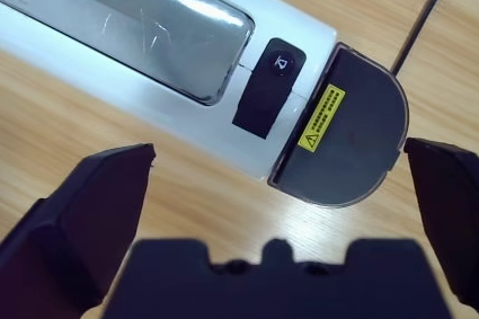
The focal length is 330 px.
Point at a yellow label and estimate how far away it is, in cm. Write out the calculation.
Location: (321, 116)
Edges: (305, 148), (337, 87)
Size in pixels = sqrt((337 - 305)^2 + (148 - 87)^2) = 69 px
Real size: about 4.5 cm
Depth = focal length * real size / size in pixels = 330 * 4.5 / 69 = 21.5 cm
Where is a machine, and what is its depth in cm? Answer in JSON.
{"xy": [132, 47], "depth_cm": 16.6}
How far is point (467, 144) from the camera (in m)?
0.393
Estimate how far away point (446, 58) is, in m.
0.385
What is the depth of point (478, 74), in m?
0.387
